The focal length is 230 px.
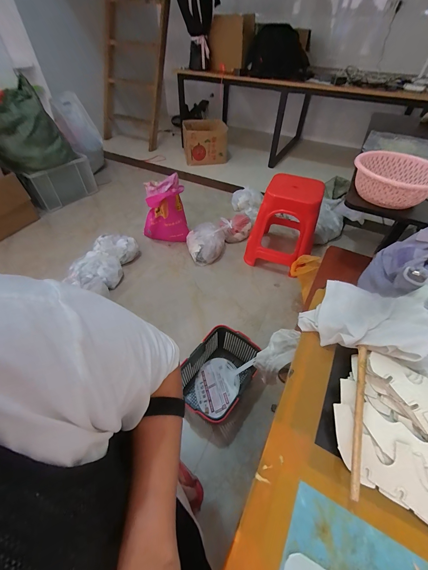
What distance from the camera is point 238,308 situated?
1.323 meters

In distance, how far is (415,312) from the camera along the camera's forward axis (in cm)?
34.8

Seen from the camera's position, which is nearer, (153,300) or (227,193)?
(153,300)

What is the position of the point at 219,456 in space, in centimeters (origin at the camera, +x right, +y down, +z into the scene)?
(2.0, 65.8, 89.9)

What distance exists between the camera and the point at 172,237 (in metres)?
1.627

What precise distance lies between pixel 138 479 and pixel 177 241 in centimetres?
153.9

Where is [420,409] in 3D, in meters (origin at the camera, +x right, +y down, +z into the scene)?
(0.236, 0.143, 0.267)

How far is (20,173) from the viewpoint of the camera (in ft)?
5.656

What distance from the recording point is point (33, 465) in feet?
0.462

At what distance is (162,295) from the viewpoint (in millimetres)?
1399

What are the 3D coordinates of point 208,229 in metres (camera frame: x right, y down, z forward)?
(-0.037, -0.376, 1.581)

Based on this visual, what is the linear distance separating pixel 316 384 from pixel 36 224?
217.1 centimetres

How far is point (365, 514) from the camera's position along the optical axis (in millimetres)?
245

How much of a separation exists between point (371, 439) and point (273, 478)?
124 millimetres

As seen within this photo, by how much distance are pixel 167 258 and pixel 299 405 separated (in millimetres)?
1390

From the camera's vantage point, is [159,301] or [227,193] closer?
[159,301]

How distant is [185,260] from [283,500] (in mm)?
1410

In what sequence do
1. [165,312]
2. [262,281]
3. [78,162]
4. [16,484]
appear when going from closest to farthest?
[16,484] → [165,312] → [262,281] → [78,162]

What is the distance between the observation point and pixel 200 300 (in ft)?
4.513

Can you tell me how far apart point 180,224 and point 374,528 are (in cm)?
152.0

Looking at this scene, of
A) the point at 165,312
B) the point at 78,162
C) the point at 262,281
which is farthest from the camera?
the point at 78,162

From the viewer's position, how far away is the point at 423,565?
0.731 ft
